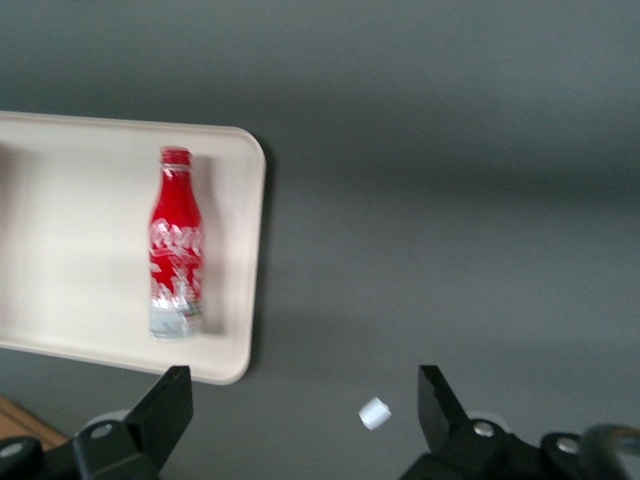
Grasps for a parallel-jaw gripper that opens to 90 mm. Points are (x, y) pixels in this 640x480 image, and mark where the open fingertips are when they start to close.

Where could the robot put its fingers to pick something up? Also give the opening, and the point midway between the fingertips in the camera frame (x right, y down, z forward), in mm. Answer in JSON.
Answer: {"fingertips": [[145, 245], [221, 253]], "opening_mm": 86, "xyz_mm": [-149, 10, 404]}

